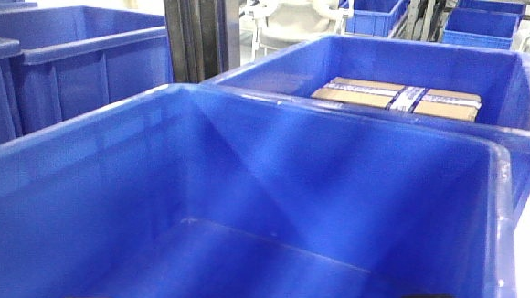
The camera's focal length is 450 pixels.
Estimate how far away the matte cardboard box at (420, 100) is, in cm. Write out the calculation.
Physical span ≈ 25.3 cm
Endpoints: (323, 87), (479, 108)
Apparent span = √((479 - 323)² + (108 - 87)²) = 157 px
Distance from the camera = focal length · physical span / apparent span = 450 · 25.3 / 157 = 72.5 cm
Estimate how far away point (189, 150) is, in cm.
48.8
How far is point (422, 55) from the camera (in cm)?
78.2
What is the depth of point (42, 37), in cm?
88.5
